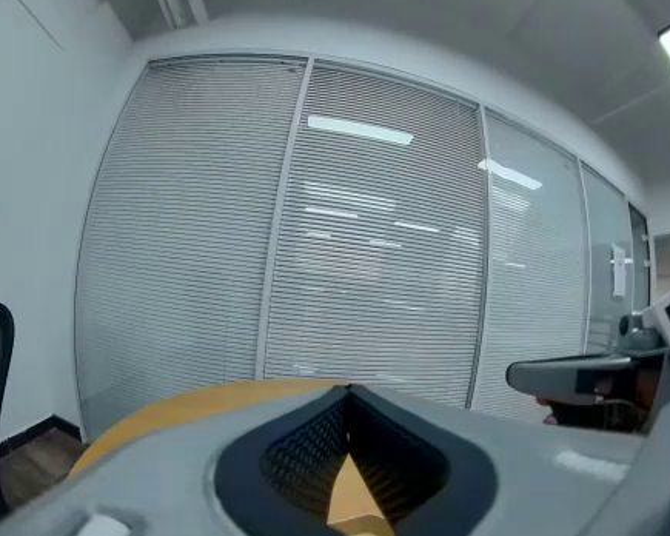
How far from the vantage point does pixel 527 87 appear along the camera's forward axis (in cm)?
127.4

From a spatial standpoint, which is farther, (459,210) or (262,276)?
(459,210)

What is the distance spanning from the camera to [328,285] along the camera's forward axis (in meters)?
1.031

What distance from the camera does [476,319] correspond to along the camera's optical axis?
108.3 centimetres

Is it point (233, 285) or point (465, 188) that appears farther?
point (465, 188)

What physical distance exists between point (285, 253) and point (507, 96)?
1942 mm

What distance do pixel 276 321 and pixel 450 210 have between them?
1.022 m

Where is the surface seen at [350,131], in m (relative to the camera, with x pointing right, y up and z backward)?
(0.069, 0.701, -1.096)

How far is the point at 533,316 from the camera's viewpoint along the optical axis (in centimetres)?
111.7

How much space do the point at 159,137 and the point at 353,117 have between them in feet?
3.446

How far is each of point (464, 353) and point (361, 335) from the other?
1.888 ft

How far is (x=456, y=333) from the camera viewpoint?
3.504 ft

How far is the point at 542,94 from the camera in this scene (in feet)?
4.241

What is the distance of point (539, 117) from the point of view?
1.258 meters

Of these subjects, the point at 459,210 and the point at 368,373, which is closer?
the point at 368,373

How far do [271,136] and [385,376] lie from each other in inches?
51.05

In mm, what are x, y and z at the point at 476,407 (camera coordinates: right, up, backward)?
(782, -789, -1042)

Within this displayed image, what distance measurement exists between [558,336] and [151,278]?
2409 millimetres

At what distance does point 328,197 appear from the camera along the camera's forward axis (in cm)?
105.9

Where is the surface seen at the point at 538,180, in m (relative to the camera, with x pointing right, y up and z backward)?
(1.378, 0.614, -1.201)

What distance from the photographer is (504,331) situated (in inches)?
42.91
